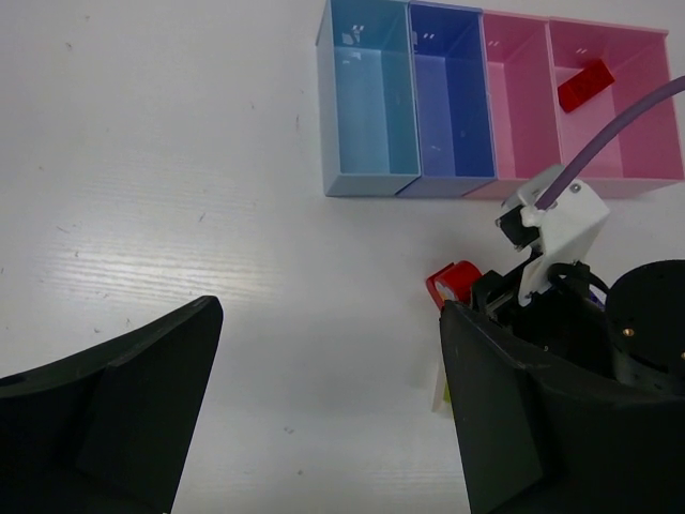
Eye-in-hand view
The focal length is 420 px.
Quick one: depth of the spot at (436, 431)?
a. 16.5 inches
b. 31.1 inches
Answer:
a.
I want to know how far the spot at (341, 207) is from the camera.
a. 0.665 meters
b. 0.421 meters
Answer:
b.
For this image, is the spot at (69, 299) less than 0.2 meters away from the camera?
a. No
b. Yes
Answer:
a.
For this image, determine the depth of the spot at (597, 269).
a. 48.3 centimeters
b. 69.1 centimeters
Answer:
a.
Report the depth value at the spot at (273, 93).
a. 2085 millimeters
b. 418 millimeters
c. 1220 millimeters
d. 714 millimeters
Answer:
b.
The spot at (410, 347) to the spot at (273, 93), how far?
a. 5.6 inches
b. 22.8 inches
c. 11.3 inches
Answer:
c.
